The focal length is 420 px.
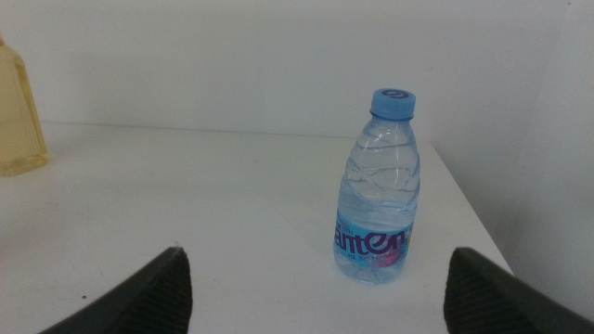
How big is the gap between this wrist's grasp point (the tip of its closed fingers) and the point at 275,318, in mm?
238

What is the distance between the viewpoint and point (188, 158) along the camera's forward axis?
1.855ft

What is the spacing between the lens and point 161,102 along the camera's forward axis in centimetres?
64.4

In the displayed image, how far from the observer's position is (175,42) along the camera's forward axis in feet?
1.96

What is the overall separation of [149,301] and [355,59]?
1.840ft

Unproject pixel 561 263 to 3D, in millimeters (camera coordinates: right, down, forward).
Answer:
(349, 129, 556)

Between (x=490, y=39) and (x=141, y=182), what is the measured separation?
1.652 feet

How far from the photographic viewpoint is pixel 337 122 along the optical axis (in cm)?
65.7

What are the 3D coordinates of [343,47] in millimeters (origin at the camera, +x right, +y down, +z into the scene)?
(67, -169, 599)

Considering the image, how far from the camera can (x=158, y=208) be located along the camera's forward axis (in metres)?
0.46

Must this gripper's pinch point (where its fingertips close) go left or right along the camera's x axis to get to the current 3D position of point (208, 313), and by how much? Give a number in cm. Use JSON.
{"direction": "left", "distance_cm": 7.7}

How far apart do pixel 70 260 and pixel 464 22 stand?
553 millimetres

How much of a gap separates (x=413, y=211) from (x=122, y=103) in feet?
1.60

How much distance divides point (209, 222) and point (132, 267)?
9.2 cm

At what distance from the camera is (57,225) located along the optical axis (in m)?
0.41

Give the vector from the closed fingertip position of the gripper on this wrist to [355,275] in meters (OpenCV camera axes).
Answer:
(0.045, 0.064, 0.250)

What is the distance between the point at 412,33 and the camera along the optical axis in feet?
1.93

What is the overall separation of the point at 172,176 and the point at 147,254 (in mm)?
148

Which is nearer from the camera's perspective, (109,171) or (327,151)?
(109,171)

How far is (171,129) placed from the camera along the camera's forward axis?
25.48 inches

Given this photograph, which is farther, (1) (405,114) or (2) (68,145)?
(2) (68,145)

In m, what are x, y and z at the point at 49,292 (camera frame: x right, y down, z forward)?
(-0.199, 0.102, 0.339)

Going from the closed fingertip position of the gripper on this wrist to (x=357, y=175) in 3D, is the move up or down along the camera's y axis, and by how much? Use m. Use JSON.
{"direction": "up", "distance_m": 0.024}

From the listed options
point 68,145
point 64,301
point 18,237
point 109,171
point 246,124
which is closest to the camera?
point 64,301

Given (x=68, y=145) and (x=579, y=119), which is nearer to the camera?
(x=579, y=119)

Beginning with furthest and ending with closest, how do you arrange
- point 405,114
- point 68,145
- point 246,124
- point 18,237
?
point 246,124, point 68,145, point 18,237, point 405,114

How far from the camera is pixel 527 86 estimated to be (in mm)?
623
